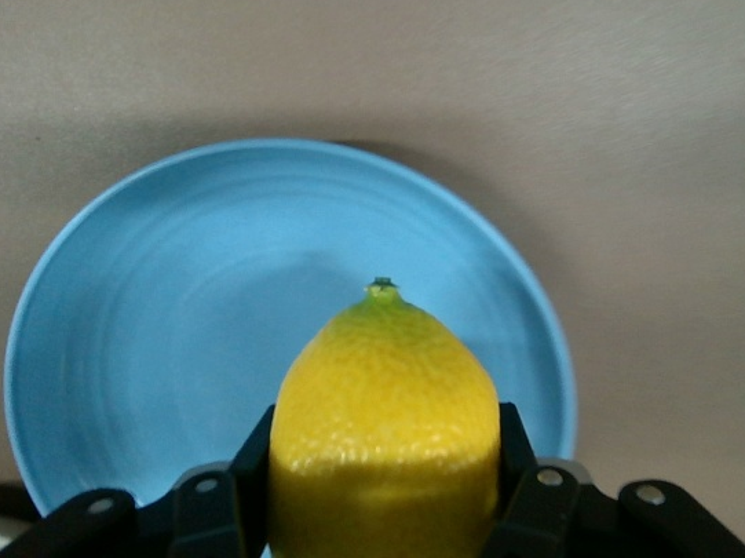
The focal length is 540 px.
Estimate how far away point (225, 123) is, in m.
0.19
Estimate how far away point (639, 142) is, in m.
0.19
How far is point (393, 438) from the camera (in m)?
0.11
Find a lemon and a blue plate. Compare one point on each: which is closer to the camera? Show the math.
Lemon: pixel (386, 426), depth ≈ 11.0 cm
Blue plate: pixel (171, 303), depth ≈ 19.2 cm
Comparison: 11.0 < 19.2
Closer: lemon
